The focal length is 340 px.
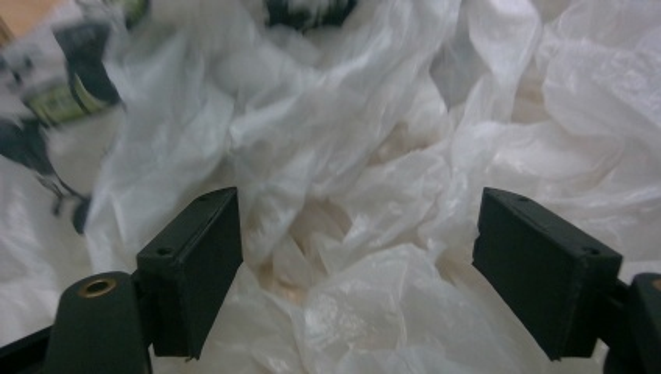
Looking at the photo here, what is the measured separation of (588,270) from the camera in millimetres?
68

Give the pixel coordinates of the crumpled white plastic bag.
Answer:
[374,234]

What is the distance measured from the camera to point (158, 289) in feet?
0.224
